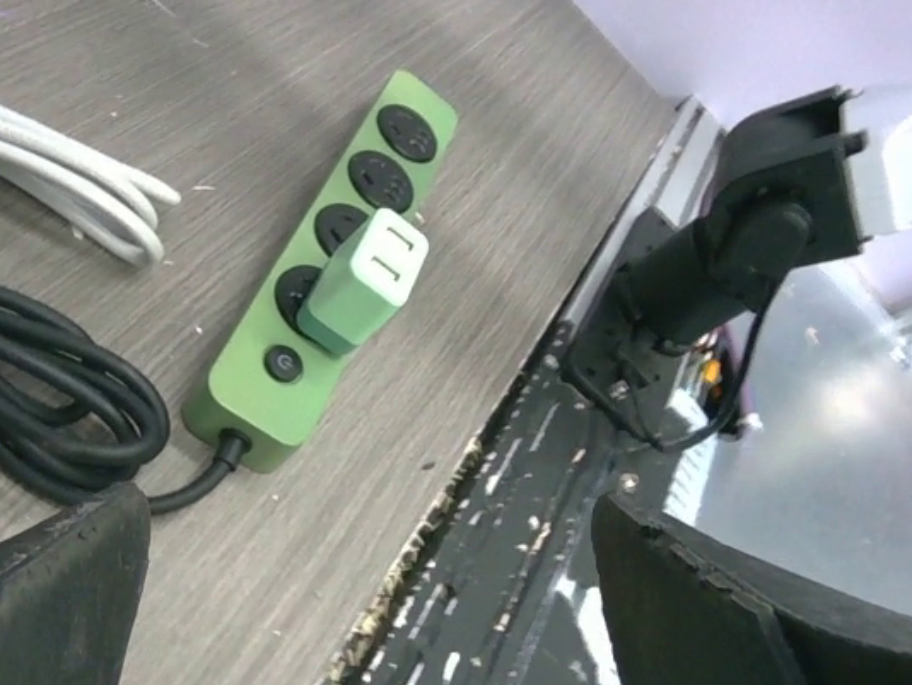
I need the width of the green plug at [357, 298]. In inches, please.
About 1.2 inches
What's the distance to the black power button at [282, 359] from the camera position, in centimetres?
About 28.5 centimetres
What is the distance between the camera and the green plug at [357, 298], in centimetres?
About 26.8 centimetres
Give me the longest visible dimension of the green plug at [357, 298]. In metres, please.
About 0.058 metres
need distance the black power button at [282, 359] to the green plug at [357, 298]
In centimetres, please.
About 4.0 centimetres
